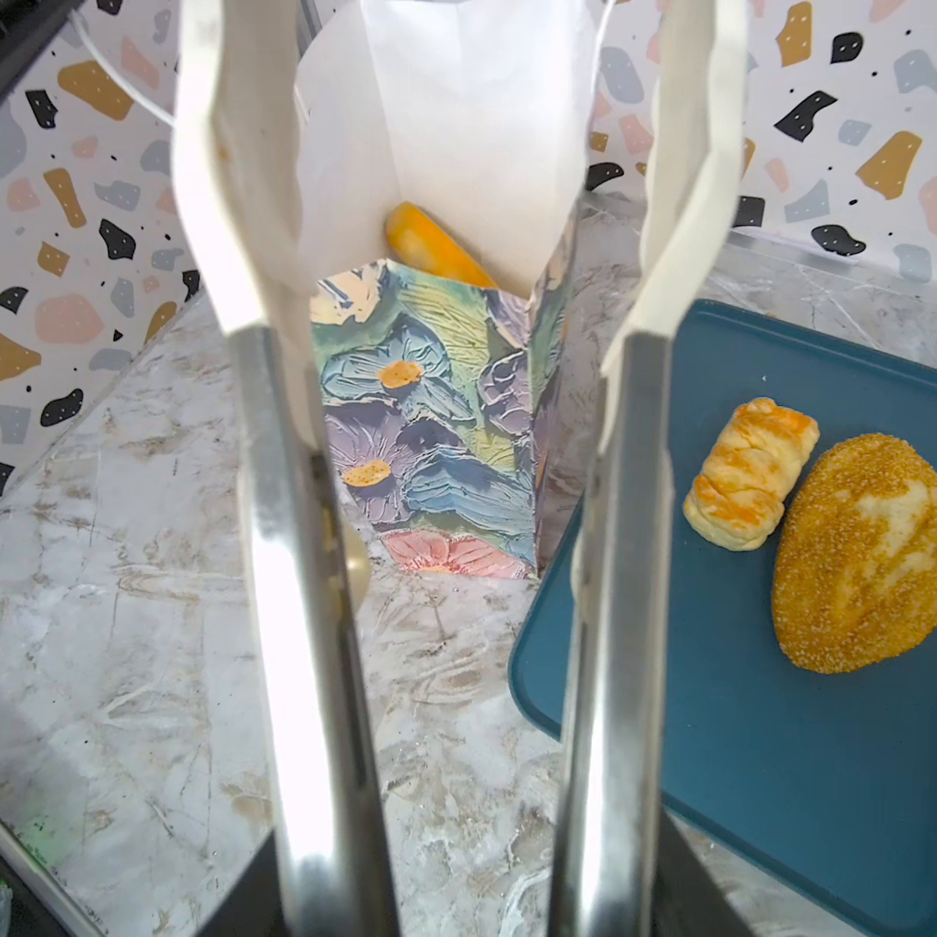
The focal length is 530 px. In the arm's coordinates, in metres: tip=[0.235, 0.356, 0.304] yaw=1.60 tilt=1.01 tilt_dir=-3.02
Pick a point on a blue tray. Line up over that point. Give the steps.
Blue tray: at (815, 769)
Where the gripper would land: (530, 787)
Gap right in the image ≈ 0.177 m
Gap up in the image ≈ 0.008 m
Image right, in the arm's axes = (cos(yaw), sin(yaw)) = (cos(1.60), sin(1.60)) = (-0.029, 1.000)
Image up, in the arm's axes = (-sin(yaw), cos(yaw)) = (-1.000, -0.029)
Move = gap right × image right + gap up × image up = 0.177 × (-0.029, 1.000) + 0.008 × (-1.000, -0.029) = (-0.013, 0.177) m
New position = tip + move = (0.235, 0.356) + (-0.013, 0.177) = (0.222, 0.533) m
Length of the move = √((-0.013)² + 0.177²) = 0.177 m
Lined up to begin with (within 0.02 m)? 0.177 ≥ 0.02, so no
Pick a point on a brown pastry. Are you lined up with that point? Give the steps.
Brown pastry: at (872, 551)
Where the gripper would land: (530, 787)
Gap right in the image ≈ 0.219 m
Gap up in the image ≈ 0.116 m
Image right, in the arm's axes = (cos(yaw), sin(yaw)) = (cos(1.60), sin(1.60)) = (-0.029, 1.000)
Image up, in the arm's axes = (-sin(yaw), cos(yaw)) = (-1.000, -0.029)
Move = gap right × image right + gap up × image up = 0.219 × (-0.029, 1.000) + 0.116 × (-1.000, -0.029) = (-0.122, 0.216) m
New position = tip + move = (0.235, 0.356) + (-0.122, 0.216) = (0.113, 0.572) m
Length of the move = √((-0.122)² + 0.216²) = 0.248 m
Lined up (within 0.02 m)? 0.248 ≥ 0.02, so no
